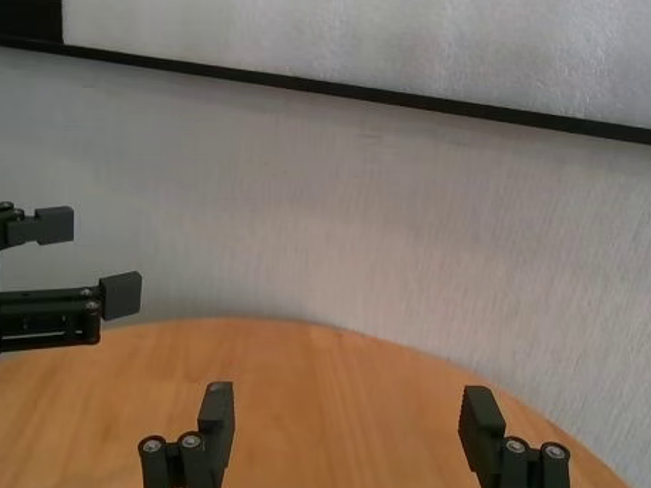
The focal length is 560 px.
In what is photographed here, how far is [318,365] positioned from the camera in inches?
20.68

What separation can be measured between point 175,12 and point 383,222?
10.82 inches

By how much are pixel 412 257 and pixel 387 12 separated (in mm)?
220

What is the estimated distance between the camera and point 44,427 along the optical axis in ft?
1.350

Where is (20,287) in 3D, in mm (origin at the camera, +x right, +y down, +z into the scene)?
(-432, 61, 775)

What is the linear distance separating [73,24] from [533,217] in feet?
1.584

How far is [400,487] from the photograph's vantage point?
397mm

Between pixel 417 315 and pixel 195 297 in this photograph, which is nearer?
pixel 417 315

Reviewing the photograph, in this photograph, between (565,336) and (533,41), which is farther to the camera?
(565,336)

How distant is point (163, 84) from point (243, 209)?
0.154 m

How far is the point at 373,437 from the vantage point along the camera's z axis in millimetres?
442

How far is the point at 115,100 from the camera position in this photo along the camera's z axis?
0.610 metres

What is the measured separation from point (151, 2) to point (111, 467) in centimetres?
40.5

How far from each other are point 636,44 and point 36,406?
0.521 meters

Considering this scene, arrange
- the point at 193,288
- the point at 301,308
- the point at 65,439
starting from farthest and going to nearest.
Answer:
the point at 193,288, the point at 301,308, the point at 65,439

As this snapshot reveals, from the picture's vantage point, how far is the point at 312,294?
1.954 ft

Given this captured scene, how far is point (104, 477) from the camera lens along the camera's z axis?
376 mm

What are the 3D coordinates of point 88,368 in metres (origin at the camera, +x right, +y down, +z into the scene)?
(-0.208, 0.109, 0.484)

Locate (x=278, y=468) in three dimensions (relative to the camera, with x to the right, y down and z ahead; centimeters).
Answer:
(-3.4, 16.2, 40.0)

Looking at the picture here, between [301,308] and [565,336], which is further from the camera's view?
[301,308]

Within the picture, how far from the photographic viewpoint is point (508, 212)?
0.491m

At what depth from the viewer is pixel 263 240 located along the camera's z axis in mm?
599

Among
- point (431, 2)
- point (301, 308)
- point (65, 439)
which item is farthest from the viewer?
point (301, 308)
